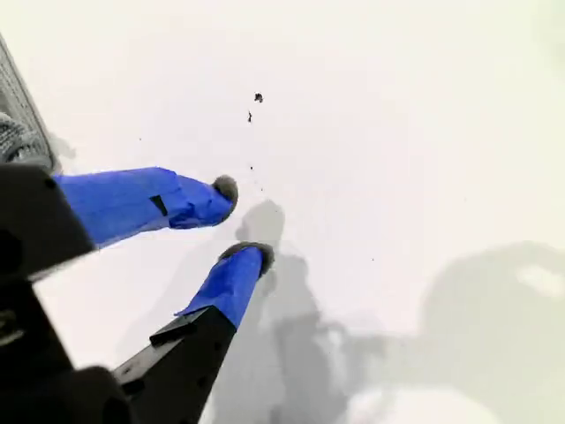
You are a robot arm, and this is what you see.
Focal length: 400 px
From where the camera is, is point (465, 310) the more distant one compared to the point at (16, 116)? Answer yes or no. no
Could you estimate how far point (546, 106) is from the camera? 11.7 cm
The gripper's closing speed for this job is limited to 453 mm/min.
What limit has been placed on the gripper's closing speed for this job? The gripper's closing speed is limited to 453 mm/min.
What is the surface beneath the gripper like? It is a plain white surface with a few small dark marks or specks and some grey shadows.
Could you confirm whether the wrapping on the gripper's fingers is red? No, the wrapping is blue.
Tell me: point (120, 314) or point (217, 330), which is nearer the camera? point (217, 330)
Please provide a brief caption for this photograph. Robotic gripper above dark specks
